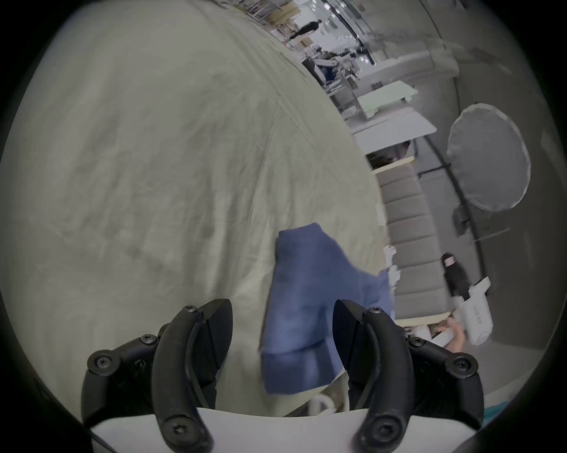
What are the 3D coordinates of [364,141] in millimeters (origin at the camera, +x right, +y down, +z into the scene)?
(1564, -1663, 2746)

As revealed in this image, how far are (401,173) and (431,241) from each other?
1.923 ft

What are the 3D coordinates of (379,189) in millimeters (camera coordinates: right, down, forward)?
(694, -273, 1082)

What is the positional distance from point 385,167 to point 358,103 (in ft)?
11.52

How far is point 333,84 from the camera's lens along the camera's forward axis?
3.20m

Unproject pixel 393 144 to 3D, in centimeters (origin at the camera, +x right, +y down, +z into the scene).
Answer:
(184.7, -139.3, 221.1)

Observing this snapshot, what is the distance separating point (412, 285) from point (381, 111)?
13.010 feet

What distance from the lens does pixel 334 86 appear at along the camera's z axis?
3.20 m

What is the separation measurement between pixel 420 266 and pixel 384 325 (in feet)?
3.57

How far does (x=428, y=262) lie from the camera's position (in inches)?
30.11

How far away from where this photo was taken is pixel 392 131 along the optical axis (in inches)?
93.40

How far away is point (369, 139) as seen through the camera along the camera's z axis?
2671mm

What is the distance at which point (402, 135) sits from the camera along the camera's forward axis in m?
2.17

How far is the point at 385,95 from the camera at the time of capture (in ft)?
8.76

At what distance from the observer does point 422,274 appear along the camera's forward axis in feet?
2.54

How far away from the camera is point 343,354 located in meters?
0.08
